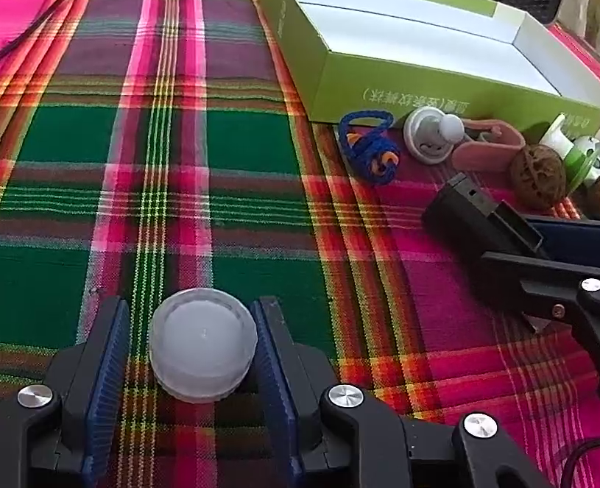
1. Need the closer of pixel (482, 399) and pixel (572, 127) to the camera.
pixel (482, 399)
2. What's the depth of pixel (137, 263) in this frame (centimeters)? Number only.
13.5
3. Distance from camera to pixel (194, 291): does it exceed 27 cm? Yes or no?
No.
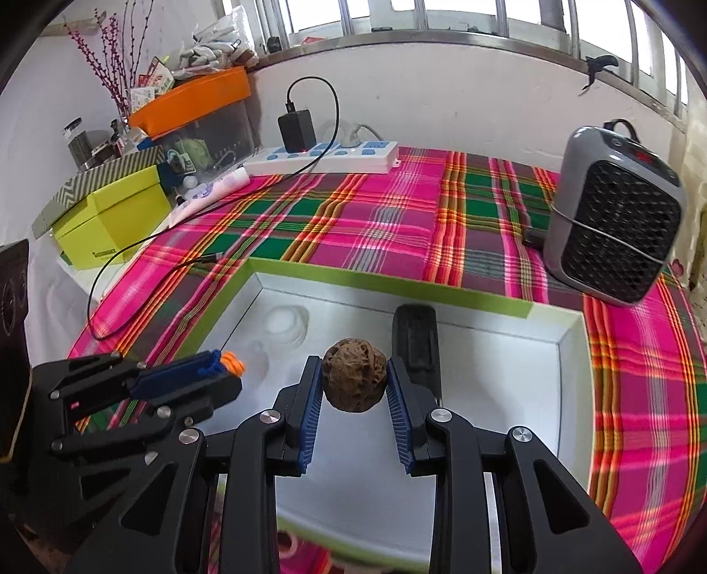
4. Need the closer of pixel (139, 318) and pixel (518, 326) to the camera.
pixel (518, 326)
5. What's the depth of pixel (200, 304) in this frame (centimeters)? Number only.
22.5
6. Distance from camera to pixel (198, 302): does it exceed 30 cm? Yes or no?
No.
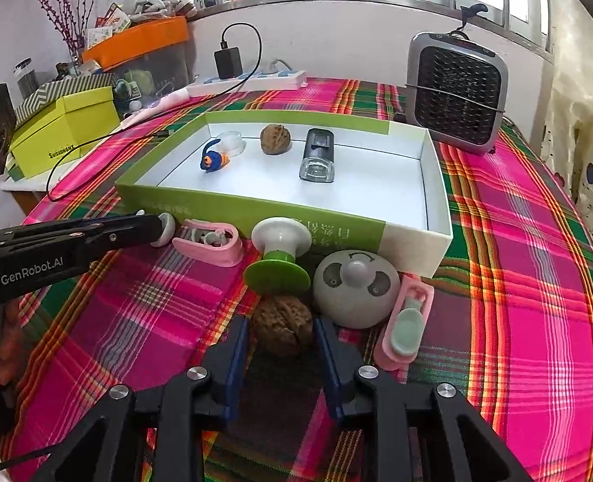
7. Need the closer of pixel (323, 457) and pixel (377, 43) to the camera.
pixel (323, 457)
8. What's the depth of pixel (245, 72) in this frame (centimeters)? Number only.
57.3
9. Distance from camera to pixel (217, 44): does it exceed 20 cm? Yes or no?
Yes.
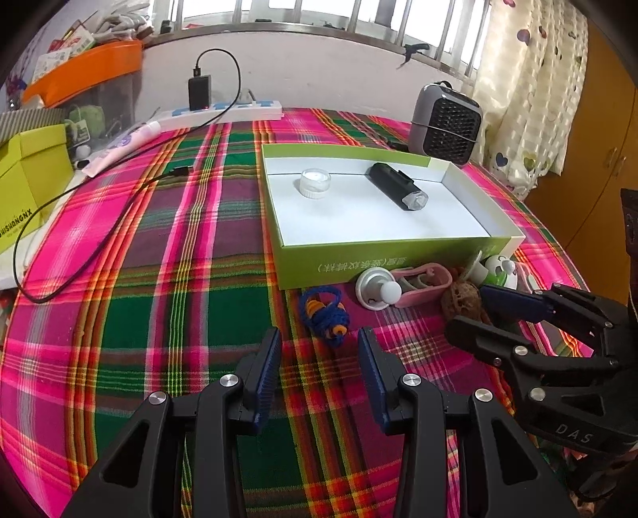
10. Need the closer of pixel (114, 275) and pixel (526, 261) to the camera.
pixel (114, 275)
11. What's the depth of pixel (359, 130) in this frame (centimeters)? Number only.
39.8
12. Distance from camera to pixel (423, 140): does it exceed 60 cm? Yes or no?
No.
